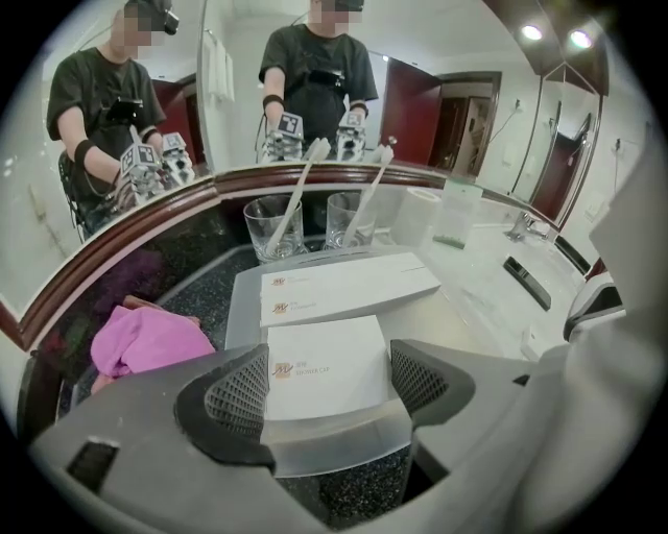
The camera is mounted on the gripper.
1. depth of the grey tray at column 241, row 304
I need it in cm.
Maybe 14.7 centimetres.
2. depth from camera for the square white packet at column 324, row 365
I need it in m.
0.099 metres.
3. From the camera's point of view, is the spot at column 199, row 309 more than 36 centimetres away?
No.
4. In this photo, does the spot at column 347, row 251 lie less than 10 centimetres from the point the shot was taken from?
No.
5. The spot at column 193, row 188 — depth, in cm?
It's 16.1 centimetres away.
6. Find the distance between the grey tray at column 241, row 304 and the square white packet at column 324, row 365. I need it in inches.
roughly 4.1 inches
